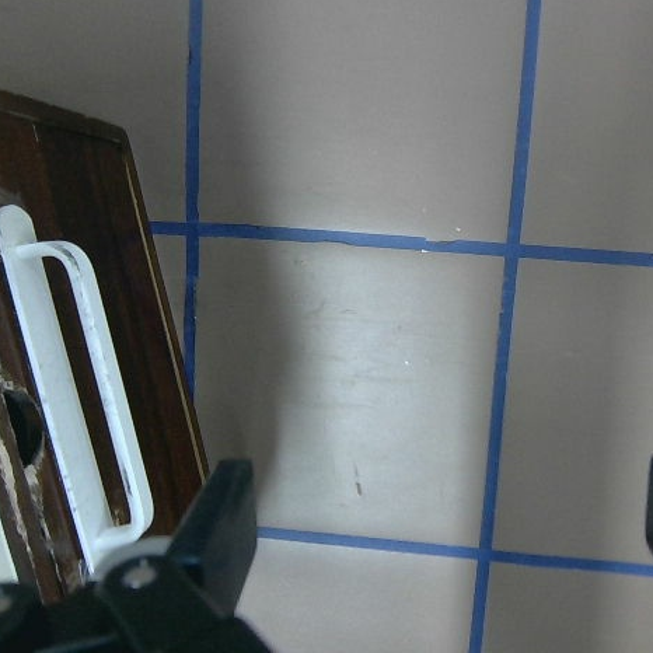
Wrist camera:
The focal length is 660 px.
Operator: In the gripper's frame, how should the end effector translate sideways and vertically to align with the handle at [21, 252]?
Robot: 20.7 centimetres to the left / 3.3 centimetres up
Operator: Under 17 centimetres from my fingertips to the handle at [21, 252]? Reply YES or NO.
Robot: NO
